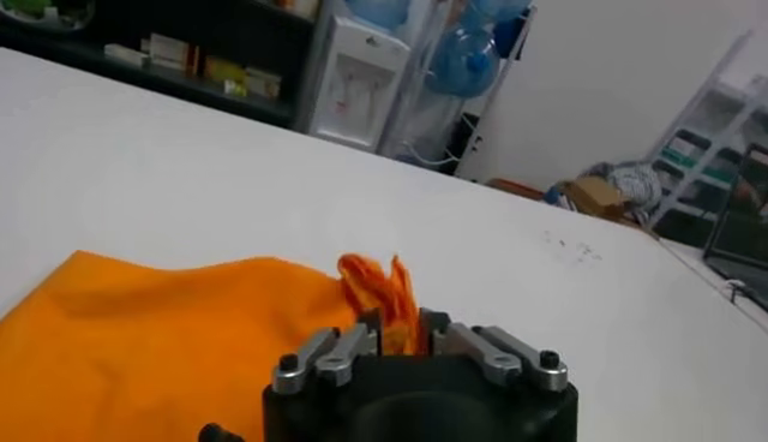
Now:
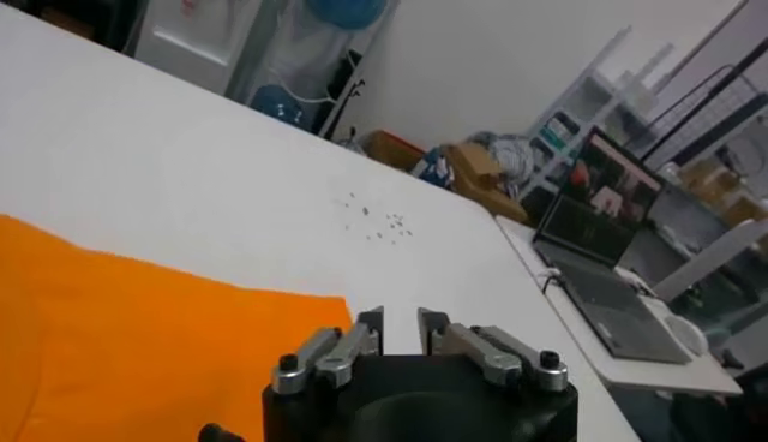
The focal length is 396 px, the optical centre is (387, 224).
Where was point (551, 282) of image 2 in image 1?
[737, 294]
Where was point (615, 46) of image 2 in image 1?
[736, 53]
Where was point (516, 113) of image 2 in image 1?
[632, 140]
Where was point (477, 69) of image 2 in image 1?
[584, 106]
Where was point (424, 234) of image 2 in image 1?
[610, 258]
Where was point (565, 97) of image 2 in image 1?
[685, 115]
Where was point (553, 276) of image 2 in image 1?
[737, 288]
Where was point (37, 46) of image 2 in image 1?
[348, 161]
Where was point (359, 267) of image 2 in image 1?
[580, 284]
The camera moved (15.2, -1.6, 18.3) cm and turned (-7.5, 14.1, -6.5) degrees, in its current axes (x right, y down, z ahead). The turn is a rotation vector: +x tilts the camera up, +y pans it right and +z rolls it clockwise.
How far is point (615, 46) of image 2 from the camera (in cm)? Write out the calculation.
Match in image 1: (736, 53)
Lens distortion: small
Without the rotation = (736, 53) rotated by (7.5, -14.1, 6.5) degrees = (621, 55)
Disparity in y = 55 − 46 = 9 px, too small to triangulate
Estimated depth ≈ 228.6 cm
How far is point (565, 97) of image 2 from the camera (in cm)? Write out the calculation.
Match in image 1: (685, 115)
Lens distortion: small
Without the rotation = (685, 115) rotated by (7.5, -14.1, 6.5) degrees = (573, 103)
Disparity in x = 573 − 565 = 8 px, too small to triangulate
Estimated depth ≈ 241.4 cm
